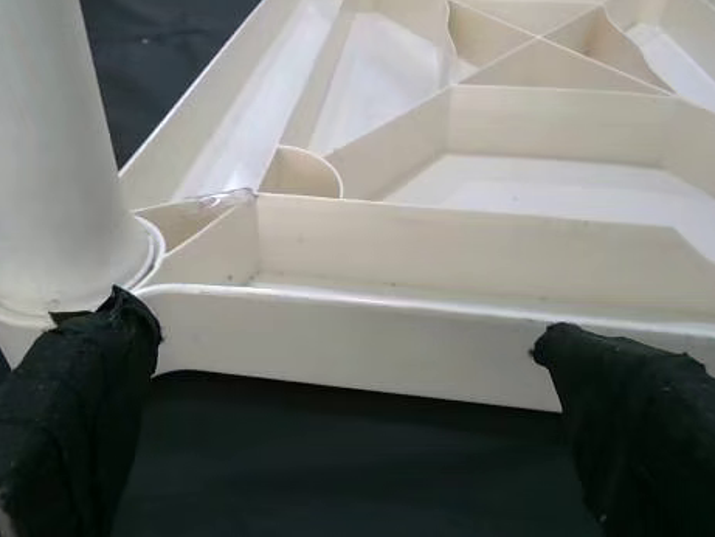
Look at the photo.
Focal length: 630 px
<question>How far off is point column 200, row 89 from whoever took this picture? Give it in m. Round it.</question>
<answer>I'd estimate 0.27 m.</answer>
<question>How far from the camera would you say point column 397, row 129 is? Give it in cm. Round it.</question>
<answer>Approximately 25 cm.</answer>
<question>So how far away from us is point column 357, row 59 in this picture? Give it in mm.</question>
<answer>Around 377 mm.</answer>
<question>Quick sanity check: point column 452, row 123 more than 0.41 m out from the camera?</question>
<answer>nope</answer>
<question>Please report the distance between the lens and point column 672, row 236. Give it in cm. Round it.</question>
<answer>About 18 cm from the camera.</answer>
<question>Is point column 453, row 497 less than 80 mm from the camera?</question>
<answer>nope</answer>
